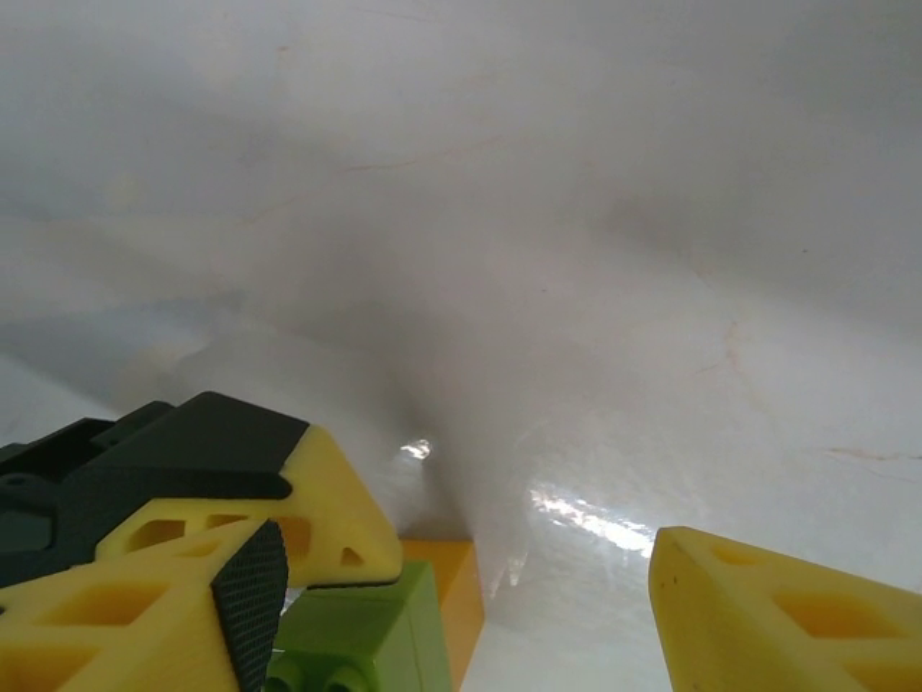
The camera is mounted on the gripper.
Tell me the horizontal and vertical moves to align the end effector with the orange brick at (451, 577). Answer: left: 0.2 inches; down: 2.9 inches
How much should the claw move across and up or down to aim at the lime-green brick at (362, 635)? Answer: left: 0.9 inches; down: 1.7 inches
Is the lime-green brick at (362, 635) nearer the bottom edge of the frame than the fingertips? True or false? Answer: true
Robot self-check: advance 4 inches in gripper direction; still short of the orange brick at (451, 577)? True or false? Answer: false
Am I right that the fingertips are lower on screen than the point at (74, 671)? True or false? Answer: false
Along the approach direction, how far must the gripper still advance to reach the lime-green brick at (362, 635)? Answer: about 0.6 inches
